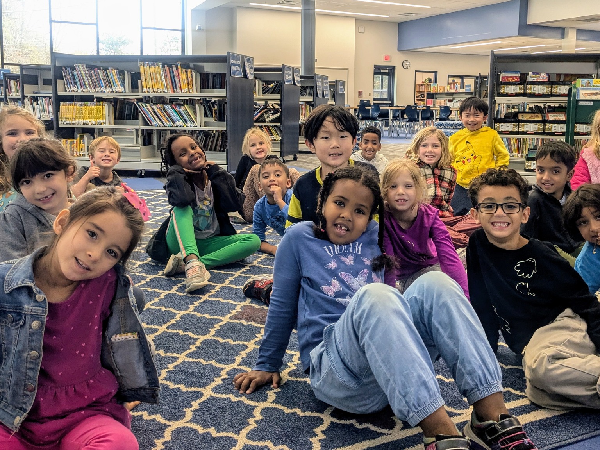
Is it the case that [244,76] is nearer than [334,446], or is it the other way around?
[334,446]

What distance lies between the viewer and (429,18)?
17570 millimetres

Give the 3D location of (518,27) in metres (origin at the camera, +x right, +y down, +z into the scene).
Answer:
(5.27, -4.77, 14.69)

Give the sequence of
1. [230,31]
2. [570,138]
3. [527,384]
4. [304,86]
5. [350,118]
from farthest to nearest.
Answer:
[230,31] → [304,86] → [570,138] → [350,118] → [527,384]

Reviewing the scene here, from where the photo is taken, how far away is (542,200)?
291cm

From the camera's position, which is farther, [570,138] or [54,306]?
[570,138]

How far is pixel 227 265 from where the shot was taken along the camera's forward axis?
139 inches

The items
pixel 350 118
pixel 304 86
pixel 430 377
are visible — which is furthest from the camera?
pixel 304 86

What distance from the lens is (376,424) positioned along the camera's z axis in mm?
1661

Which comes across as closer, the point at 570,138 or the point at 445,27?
the point at 570,138

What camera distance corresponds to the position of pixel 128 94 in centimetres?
716

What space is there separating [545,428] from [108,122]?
6522mm

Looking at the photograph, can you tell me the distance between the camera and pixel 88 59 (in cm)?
726

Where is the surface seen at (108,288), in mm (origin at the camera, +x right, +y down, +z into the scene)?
(-414, 137, 1365)

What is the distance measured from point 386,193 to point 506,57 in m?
4.22

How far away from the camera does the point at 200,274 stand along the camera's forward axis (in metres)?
3.03

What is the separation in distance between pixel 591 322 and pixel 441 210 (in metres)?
1.92

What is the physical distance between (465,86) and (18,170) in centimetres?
1971

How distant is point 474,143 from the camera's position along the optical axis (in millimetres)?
4423

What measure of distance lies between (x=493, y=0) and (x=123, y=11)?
30.2ft

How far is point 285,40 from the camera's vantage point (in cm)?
1665

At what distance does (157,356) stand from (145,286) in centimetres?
95

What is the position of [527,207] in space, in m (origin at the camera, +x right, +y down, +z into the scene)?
(0.70, -0.06, 1.89)
